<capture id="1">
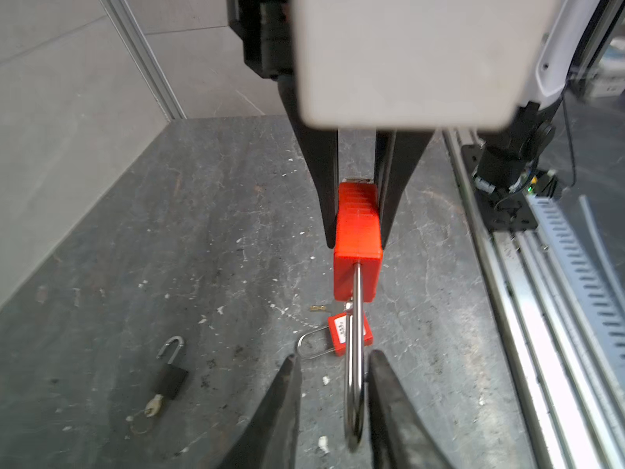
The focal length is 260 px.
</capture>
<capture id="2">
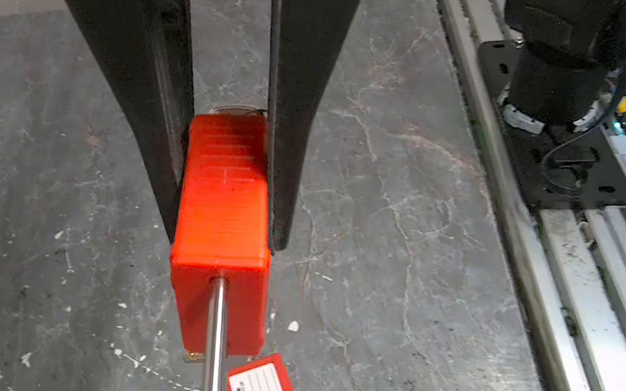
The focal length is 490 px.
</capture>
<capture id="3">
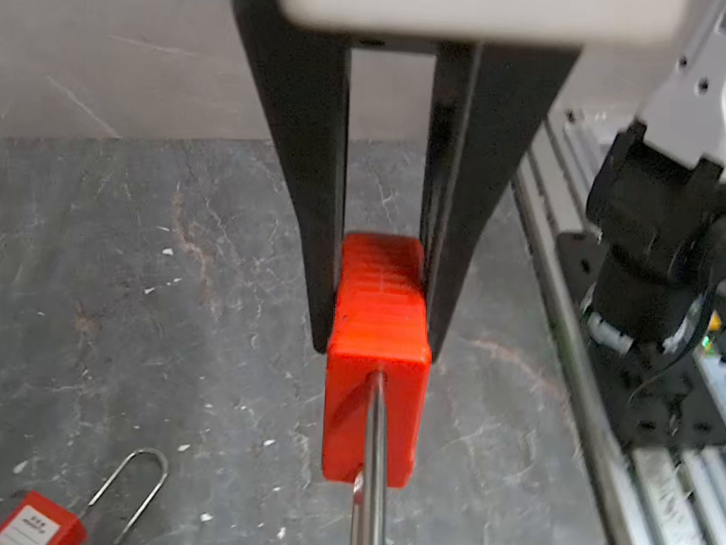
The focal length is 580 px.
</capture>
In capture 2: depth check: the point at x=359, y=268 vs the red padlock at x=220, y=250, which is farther point at x=359, y=268
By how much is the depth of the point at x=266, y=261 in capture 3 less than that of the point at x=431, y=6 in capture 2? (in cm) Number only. 10.5
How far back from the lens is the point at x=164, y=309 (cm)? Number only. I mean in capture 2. 36.1
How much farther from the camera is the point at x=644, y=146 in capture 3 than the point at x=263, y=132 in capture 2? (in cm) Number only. 23.5
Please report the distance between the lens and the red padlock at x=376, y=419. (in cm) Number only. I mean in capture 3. 11.0
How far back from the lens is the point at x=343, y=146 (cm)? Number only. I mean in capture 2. 47.3
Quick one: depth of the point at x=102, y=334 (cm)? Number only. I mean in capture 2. 34.6
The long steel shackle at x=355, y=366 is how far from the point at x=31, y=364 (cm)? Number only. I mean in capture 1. 48.1
